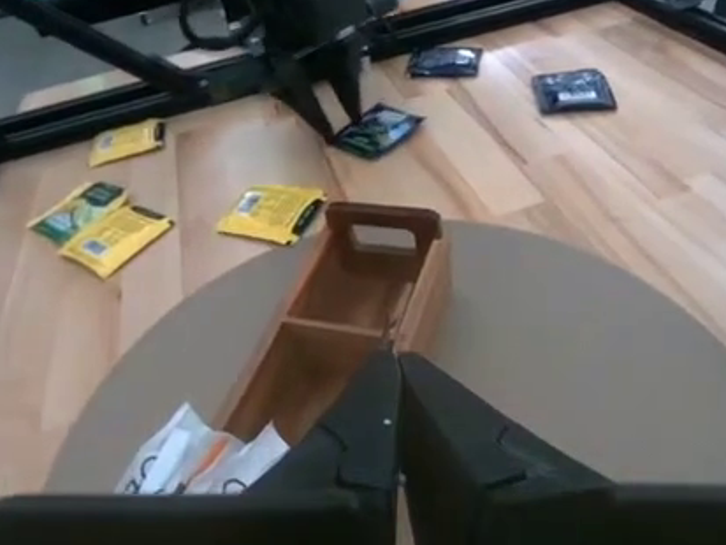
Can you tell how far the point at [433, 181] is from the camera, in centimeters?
Depth: 46.2 cm.
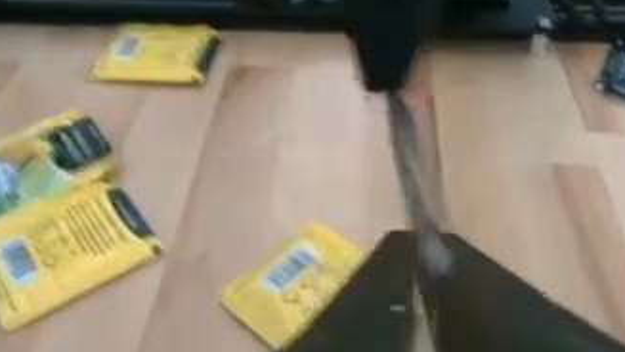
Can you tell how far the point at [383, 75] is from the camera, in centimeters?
Depth: 11.5 cm.
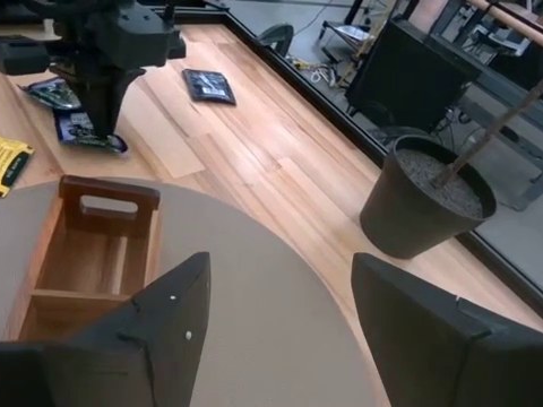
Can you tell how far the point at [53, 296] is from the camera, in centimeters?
Depth: 20.9 cm.
